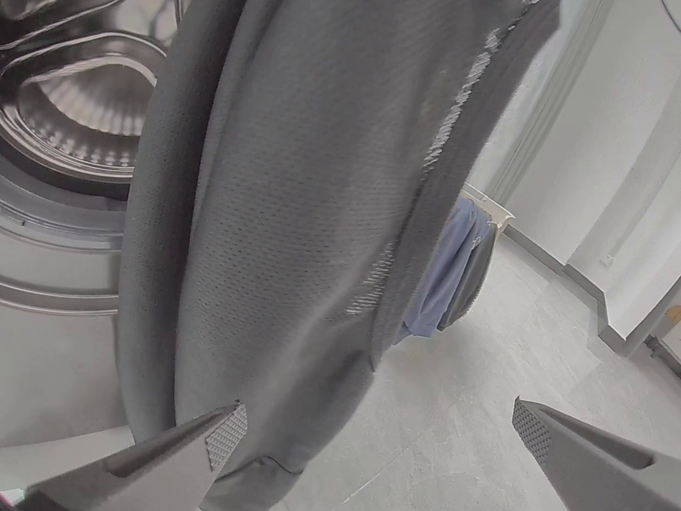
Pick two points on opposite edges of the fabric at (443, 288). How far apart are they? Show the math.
Real span ≈ 28.6 cm
Endpoints: (422, 336), (479, 209)
Apparent span = √((479 − 422)² + (336 − 209)²) = 139 px
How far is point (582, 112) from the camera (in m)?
1.680
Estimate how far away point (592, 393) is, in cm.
84.0
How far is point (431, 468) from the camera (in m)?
0.429
